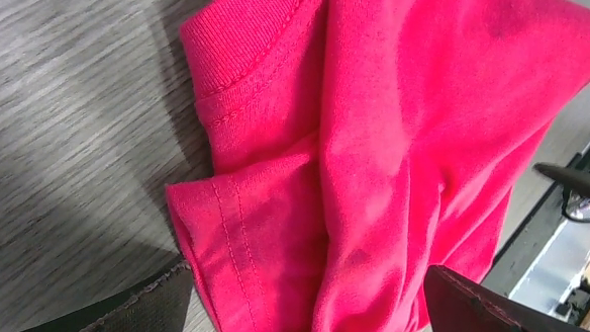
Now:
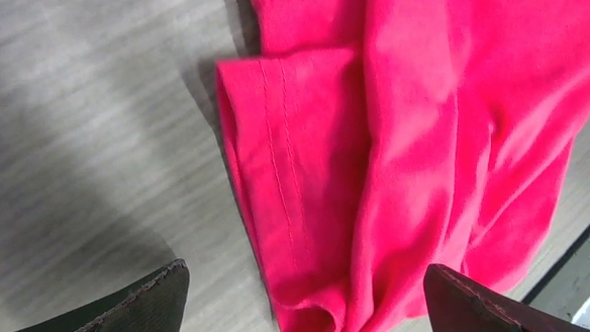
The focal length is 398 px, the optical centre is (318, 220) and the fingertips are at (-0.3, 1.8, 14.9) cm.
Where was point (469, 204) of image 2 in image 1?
[420, 263]
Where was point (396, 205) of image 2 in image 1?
[354, 285]
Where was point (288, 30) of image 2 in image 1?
[240, 143]
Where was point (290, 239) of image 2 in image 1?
[251, 315]
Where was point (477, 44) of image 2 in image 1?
[429, 114]
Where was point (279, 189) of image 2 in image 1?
[238, 278]
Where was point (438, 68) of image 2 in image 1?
[392, 147]
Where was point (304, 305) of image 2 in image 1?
out of view
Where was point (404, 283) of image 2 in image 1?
out of view
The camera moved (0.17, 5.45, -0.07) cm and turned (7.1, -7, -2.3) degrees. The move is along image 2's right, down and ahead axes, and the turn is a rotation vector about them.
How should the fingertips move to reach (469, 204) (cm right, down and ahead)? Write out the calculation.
In image 1: (420, 263)
Lens distortion: small
Without the rotation = (420, 263) rotated by (-7.1, 7, 2.3) degrees = (474, 322)
Shift in y = 322 - 204 = 118 px
Pixels from centre = 322 - 220 = 102 px
Depth = (focal length · move down - pixels from centre · move ahead) / shift = (398 · 5.45 - 102 · (-0.07)) / 118 = (2169.1 - (-7.14)) / 118 = 2176.24 / 118 = 18.4 cm
Right of the camera = (x - centre x) · depth / focal length = (469 - 318) · 18.4 / 398 = 7.0 cm
Down from the camera = (y - centre y) · depth / focal length = (204 - 220) · 18.4 / 398 = -0.7 cm
From the fingertips = (right, down, depth) - fingertips = (7.0, -0.7, 18.4) - (-0.3, 1.8, 14.9) = (7.3, -2.5, 3.5) cm
Between the fingers? no
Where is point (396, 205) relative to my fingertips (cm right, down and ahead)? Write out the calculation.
In image 1: (354, 285)
Lens distortion: small
Without the rotation = (354, 285) rotated by (-7.1, 7, 2.3) degrees = (402, 341)
Shift in y = 341 - 205 = 136 px
Pixels from centre = 341 - 220 = 121 px
Depth = (focal length · move down - pixels from centre · move ahead) / shift = (398 · 5.45 - 121 · (-0.07)) / 136 = (2169.1 - (-8.47)) / 136 = 2177.57 / 136 = 16.0 cm
Right of the camera = (x - centre x) · depth / focal length = (396 - 318) · 16.0 / 398 = 3.1 cm
Down from the camera = (y - centre y) · depth / focal length = (205 - 220) · 16.0 / 398 = -0.6 cm
From the fingertips = (right, down, depth) - fingertips = (3.1, -0.6, 16.0) - (-0.3, 1.8, 14.9) = (3.4, -2.4, 1.1) cm
Between the fingers? no
